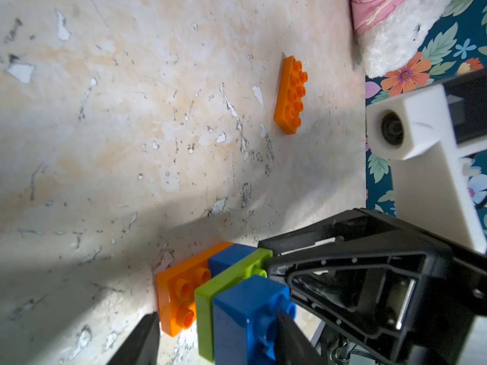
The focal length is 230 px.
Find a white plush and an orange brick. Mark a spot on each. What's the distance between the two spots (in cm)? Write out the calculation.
White plush: pixel (390, 43), depth ≈ 37.6 cm
Orange brick: pixel (289, 108), depth ≈ 21.3 cm
Difference across the image ≈ 27.3 cm
Depth difference = 37.6 - 21.3 = 16.3 cm
Total distance = sqrt(difference across the image^2 + depth difference^2) = sqrt(27.3^2 + 16.3^2) = 31.8 cm
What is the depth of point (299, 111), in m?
0.225
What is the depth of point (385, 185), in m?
0.601
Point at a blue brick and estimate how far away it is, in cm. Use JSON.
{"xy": [246, 306], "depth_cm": 8.8}
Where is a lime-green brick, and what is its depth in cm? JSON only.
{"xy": [248, 267], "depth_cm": 12.3}
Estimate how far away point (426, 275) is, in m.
0.106
